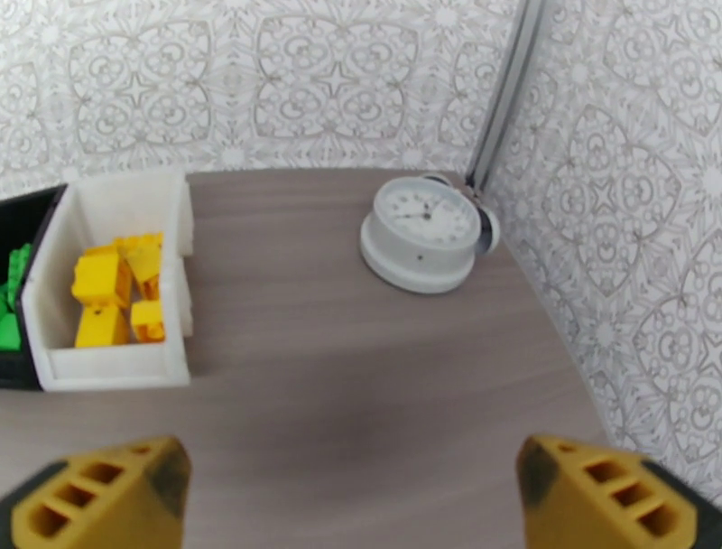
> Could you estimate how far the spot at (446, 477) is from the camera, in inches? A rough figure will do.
9 in
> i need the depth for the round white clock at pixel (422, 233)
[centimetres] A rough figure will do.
32 cm
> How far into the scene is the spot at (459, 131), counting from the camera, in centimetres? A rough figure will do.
49 cm
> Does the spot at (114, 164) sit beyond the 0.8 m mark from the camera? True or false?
false
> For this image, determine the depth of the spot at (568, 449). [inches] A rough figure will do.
3 in
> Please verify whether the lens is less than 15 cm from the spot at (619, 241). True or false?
false
